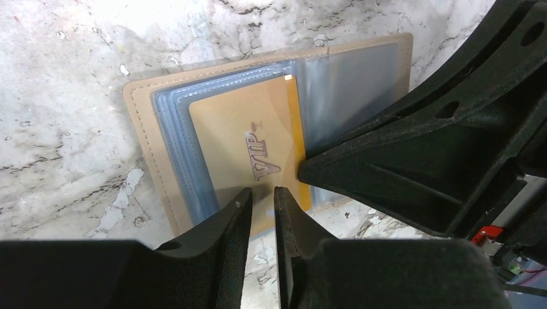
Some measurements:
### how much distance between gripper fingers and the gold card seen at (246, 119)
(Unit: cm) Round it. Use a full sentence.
The straight-line distance between the gripper tips and the gold card seen at (246, 119) is 4 centimetres.

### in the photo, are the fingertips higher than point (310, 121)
No.

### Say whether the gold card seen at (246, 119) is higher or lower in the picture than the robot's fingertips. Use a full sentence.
In the picture, the gold card seen at (246, 119) appears higher than the robot's fingertips.

